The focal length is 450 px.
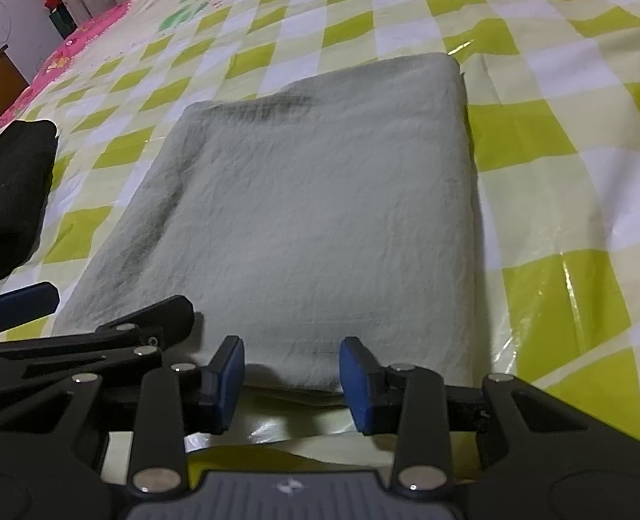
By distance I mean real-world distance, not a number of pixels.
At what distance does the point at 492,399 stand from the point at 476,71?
0.244m

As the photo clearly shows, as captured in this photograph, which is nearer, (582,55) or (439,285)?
(439,285)

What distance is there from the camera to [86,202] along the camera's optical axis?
0.350 metres

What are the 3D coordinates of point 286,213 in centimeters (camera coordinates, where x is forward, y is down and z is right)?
(22.0, -2.3, -1.6)

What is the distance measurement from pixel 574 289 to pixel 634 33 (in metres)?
0.215

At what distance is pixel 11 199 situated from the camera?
36.1 centimetres

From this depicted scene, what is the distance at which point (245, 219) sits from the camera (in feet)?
0.753

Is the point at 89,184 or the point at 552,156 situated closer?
the point at 552,156

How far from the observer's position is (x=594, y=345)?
0.150 metres

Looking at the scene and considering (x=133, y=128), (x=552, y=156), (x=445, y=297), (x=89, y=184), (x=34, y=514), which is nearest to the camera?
(x=34, y=514)

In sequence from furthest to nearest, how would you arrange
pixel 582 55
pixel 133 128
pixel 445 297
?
pixel 133 128, pixel 582 55, pixel 445 297

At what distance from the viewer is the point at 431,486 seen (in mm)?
57

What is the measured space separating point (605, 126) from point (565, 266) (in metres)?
0.095

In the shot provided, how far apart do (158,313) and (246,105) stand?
16.6 centimetres

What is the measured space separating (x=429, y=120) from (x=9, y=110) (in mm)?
1206

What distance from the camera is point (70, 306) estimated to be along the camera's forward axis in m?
0.192

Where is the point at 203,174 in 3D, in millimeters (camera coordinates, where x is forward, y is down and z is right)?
(260, -51, -69)

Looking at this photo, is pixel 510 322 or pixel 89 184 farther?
pixel 89 184

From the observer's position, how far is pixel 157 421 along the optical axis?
0.229ft

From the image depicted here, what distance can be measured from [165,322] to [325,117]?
0.159m

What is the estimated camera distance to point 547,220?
0.600 feet

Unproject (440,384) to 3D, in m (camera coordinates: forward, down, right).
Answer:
(0.089, 0.026, 0.025)

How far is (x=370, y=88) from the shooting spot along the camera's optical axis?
26.3 cm
